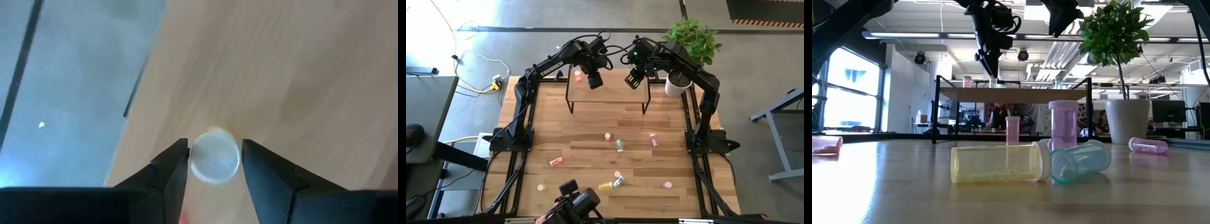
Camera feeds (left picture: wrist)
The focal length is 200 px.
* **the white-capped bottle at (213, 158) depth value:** 9.6 cm.
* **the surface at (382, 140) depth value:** 14.4 cm.
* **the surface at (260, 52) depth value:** 15.4 cm.
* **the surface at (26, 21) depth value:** 129.1 cm.
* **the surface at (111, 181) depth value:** 18.0 cm.
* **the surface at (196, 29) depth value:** 16.1 cm.
